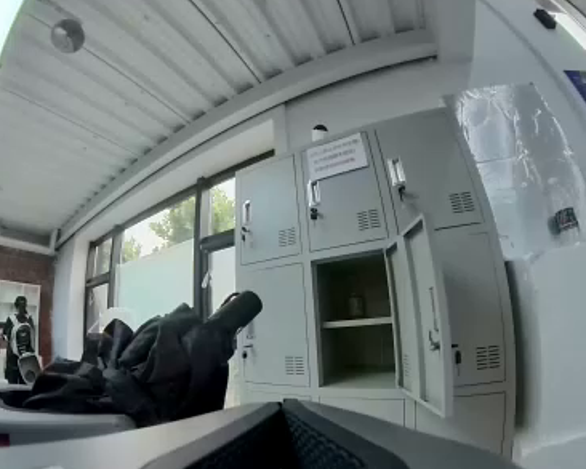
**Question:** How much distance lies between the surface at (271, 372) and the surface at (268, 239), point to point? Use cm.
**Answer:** 47 cm

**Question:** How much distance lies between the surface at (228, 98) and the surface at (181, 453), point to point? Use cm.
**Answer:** 223 cm

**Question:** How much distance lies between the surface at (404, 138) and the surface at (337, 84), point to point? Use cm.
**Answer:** 107 cm

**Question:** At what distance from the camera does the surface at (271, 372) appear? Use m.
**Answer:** 0.72 m

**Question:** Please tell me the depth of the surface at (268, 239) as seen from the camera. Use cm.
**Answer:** 89 cm

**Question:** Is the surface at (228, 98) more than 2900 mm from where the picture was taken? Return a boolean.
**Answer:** False

